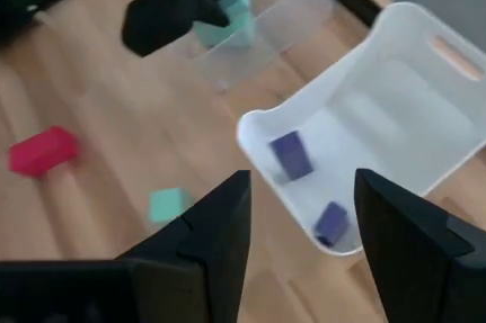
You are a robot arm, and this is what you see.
Approaching the teal cube at pixel (169, 199) to sweep it over to the purple block at pixel (286, 146): come at it from the left or right, in camera terms?
=> left
If a robot that mixes up left and right were told to grab the one on the left in this view, which of the teal cube at pixel (169, 199) or the red block at pixel (49, 149) would it grab?
=> the teal cube
Which is nearer to bumping into the top border of the picture: the teal cube at pixel (169, 199) or the purple block at pixel (286, 146)?
=> the purple block
Reading the image from its top edge downward, does the teal cube at pixel (169, 199) come after the purple block at pixel (286, 146)?
=> yes
To push the red block at pixel (49, 149) off the nearer of the photo's left and right edges, which side of it do I poke, right or left?
=> right
